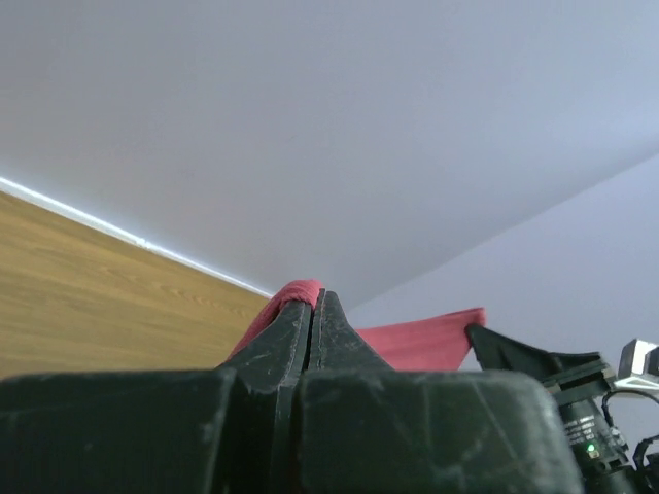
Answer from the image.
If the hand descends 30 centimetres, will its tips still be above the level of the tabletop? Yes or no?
Yes.
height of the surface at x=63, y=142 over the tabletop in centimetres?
Roughly 10.1 centimetres.
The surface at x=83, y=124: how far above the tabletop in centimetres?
Roughly 14.4 centimetres.
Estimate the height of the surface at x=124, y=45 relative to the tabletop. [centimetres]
Roughly 27.2 centimetres.
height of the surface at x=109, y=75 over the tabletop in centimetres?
Roughly 22.8 centimetres.
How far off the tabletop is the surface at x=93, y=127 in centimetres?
Roughly 15.0 centimetres.
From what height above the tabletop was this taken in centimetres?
Roughly 53.5 centimetres.
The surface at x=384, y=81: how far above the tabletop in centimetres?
Roughly 47.3 centimetres.
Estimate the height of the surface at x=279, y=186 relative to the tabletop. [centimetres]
Roughly 24.1 centimetres.
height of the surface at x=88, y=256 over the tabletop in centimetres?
Roughly 0.0 centimetres.
